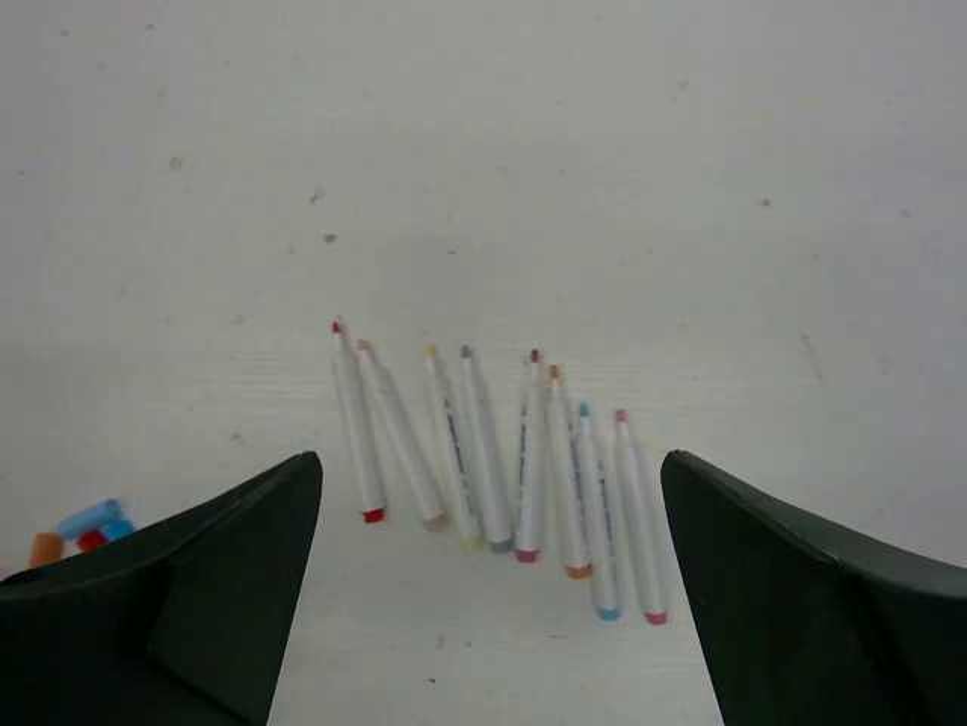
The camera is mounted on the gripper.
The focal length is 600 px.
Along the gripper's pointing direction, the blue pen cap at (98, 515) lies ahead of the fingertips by 7 centimeters.
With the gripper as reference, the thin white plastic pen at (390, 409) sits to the left.
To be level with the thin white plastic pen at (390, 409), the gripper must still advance 11 centimeters.
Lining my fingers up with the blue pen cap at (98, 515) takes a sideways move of 22 centimeters left.
